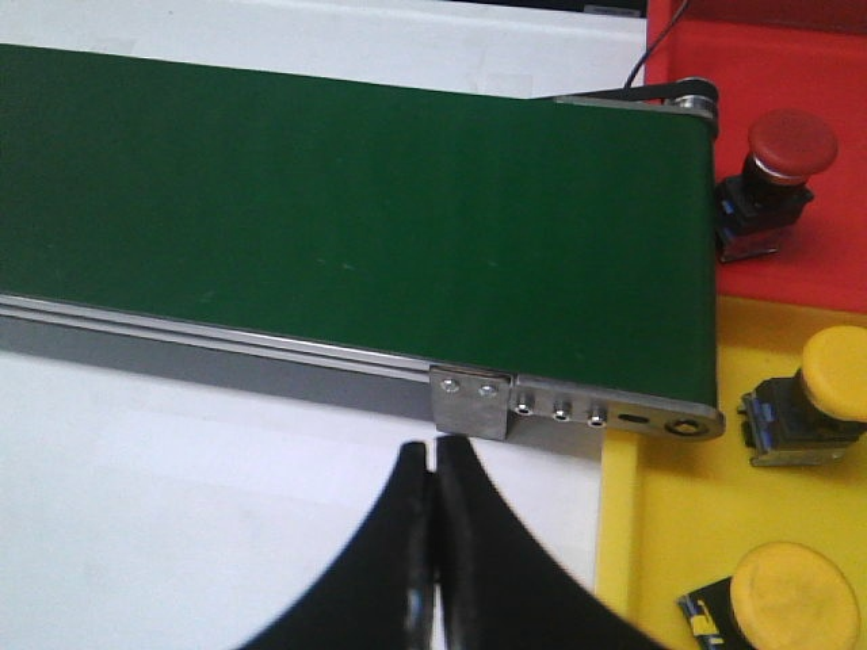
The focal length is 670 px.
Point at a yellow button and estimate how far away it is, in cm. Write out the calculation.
Position in the image: (793, 599)
Edge pixels: (730, 595), (854, 595)
Apparent size = 854 − 730 = 124 px
Physical size ≈ 3.8 cm
Depth = focal length × physical size ÷ apparent size = 670 × 3.8 ÷ 124 = 20.5 cm
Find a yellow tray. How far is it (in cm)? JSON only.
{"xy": [687, 507], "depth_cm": 30.0}
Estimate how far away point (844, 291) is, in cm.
31.7
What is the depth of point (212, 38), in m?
0.485
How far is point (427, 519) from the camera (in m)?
0.087
